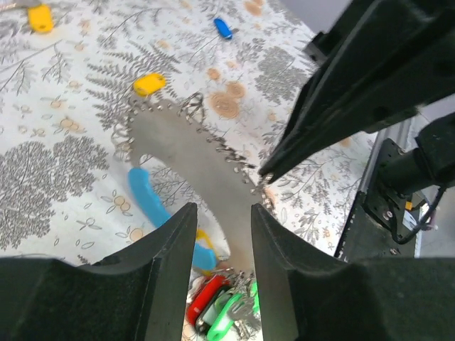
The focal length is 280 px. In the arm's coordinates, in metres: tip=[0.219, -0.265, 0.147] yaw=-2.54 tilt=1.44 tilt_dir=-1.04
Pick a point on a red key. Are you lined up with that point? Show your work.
Red key: at (217, 280)
Going straight down, the gripper lands at: (161, 263)
Gap right in the image ≈ 0.050 m
Gap up in the image ≈ -0.014 m
Image right, in the arm's axes = (cos(yaw), sin(yaw)) = (cos(-2.54), sin(-2.54)) = (-0.824, -0.566)
Image up, in the arm's axes = (-sin(yaw), cos(yaw)) = (0.566, -0.824)
Move = gap right · image right + gap up · image up = 0.050 · (-0.824, -0.566) + (-0.014) · (0.566, -0.824) = (-0.049, -0.017) m
New position = tip + move = (0.219, -0.265) + (-0.049, -0.017) = (0.170, -0.282) m
Distance to move = √((-0.049)² + (-0.017)²) = 0.052 m
Lined up (within 0.02 m)? 0.052 ≥ 0.02, so no
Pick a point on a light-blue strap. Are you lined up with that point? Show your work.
Light-blue strap: at (149, 209)
Going straight down, the gripper lands at: (161, 263)
Gap right in the image ≈ -0.021 m
Gap up in the image ≈ 0.041 m
Image right, in the arm's axes = (cos(yaw), sin(yaw)) = (cos(-2.54), sin(-2.54)) = (-0.824, -0.566)
Image up, in the arm's axes = (-sin(yaw), cos(yaw)) = (0.566, -0.824)
Move = gap right · image right + gap up · image up = -0.021 · (-0.824, -0.566) + 0.041 · (0.566, -0.824) = (0.041, -0.022) m
New position = tip + move = (0.219, -0.265) + (0.041, -0.022) = (0.260, -0.287) m
Distance to move = √(0.041² + (-0.022)²) = 0.047 m
Lined up (within 0.02 m)? 0.047 ≥ 0.02, so no
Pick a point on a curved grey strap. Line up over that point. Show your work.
Curved grey strap: at (161, 134)
Going straight down, the gripper lands at: (161, 263)
Gap right in the image ≈ -0.032 m
Gap up in the image ≈ 0.066 m
Image right, in the arm's axes = (cos(yaw), sin(yaw)) = (cos(-2.54), sin(-2.54)) = (-0.824, -0.566)
Image up, in the arm's axes = (-sin(yaw), cos(yaw)) = (0.566, -0.824)
Move = gap right · image right + gap up · image up = -0.032 · (-0.824, -0.566) + 0.066 · (0.566, -0.824) = (0.064, -0.036) m
New position = tip + move = (0.219, -0.265) + (0.064, -0.036) = (0.283, -0.301) m
Distance to move = √(0.064² + (-0.036)²) = 0.073 m
Already lined up (within 0.02 m)? 0.073 ≥ 0.02, so no
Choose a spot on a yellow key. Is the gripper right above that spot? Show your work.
Yellow key: at (151, 83)
Going straight down, the gripper lands at: (161, 263)
Gap right in the image ≈ -0.042 m
Gap up in the image ≈ 0.206 m
Image right, in the arm's axes = (cos(yaw), sin(yaw)) = (cos(-2.54), sin(-2.54)) = (-0.824, -0.566)
Image up, in the arm's axes = (-sin(yaw), cos(yaw)) = (0.566, -0.824)
Move = gap right · image right + gap up · image up = -0.042 · (-0.824, -0.566) + 0.206 · (0.566, -0.824) = (0.151, -0.146) m
New position = tip + move = (0.219, -0.265) + (0.151, -0.146) = (0.370, -0.411) m
Distance to move = √(0.151² + (-0.146)²) = 0.210 m
Lined up (within 0.02 m)? 0.210 ≥ 0.02, so no
